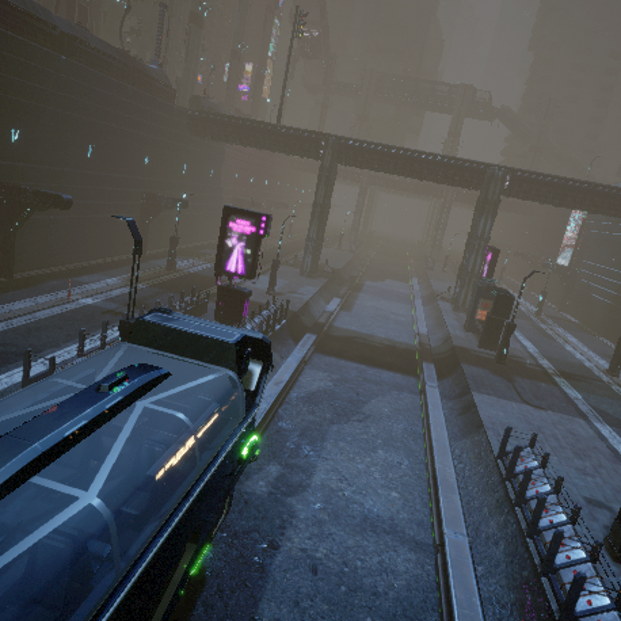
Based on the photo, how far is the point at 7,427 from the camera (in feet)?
19.5

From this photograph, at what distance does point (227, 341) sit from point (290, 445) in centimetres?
873

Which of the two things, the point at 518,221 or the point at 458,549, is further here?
the point at 518,221

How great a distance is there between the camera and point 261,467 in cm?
1407

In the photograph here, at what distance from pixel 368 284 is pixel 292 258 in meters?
8.67

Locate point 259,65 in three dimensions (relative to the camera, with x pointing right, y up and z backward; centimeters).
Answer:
(-720, 3519, -6006)

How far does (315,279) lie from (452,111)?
187ft

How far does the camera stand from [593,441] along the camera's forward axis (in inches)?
688

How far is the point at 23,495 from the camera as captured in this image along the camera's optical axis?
6522mm

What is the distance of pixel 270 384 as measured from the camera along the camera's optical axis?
17967mm

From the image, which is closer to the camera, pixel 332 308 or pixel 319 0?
pixel 332 308

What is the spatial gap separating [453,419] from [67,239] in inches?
978

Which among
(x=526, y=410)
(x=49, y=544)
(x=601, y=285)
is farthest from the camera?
(x=601, y=285)

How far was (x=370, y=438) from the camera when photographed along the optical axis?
1681 centimetres

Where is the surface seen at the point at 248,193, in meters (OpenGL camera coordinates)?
(-7.86, 15.33, -55.42)

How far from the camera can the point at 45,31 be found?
22.6 metres

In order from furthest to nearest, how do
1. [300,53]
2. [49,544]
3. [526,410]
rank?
1. [300,53]
2. [526,410]
3. [49,544]

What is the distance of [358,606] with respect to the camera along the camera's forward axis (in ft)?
33.0

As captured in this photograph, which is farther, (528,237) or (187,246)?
(528,237)

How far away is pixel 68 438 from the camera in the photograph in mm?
5029

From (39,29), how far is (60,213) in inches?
382

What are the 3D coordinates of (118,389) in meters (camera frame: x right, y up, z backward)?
(-2.54, -1.03, -5.98)

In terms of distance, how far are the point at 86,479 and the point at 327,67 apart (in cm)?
7765
